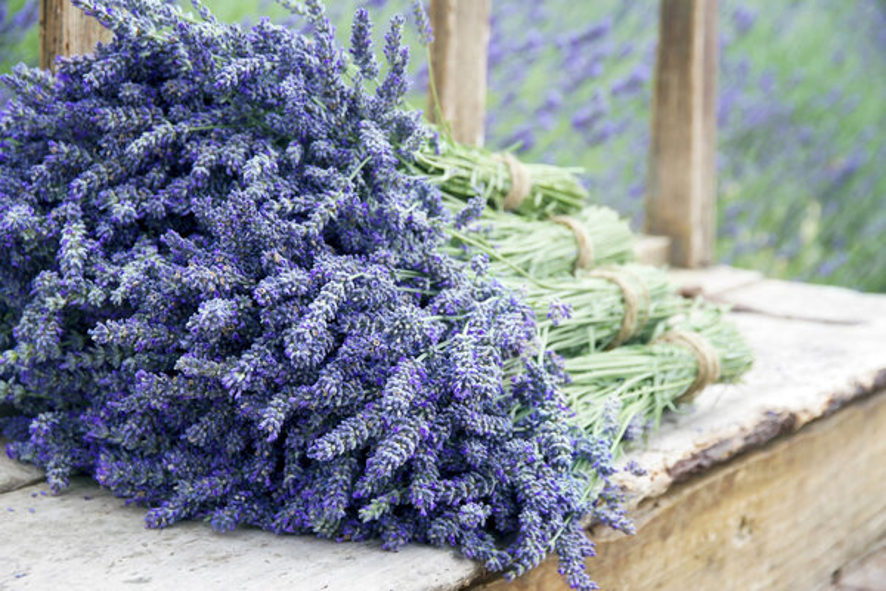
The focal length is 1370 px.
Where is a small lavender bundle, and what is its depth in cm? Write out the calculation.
Pixel: (542, 240)
Edge pixels: (448, 232), (632, 246)
Apparent span = √((632 - 448)² + (246 - 232)²) = 185 px
True span ≈ 14.0 cm
Distance = focal length × true span / apparent span = 1370 × 14.0 / 185 = 103.7 cm
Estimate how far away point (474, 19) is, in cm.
116.0
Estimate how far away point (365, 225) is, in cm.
86.5
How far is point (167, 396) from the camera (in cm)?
81.2
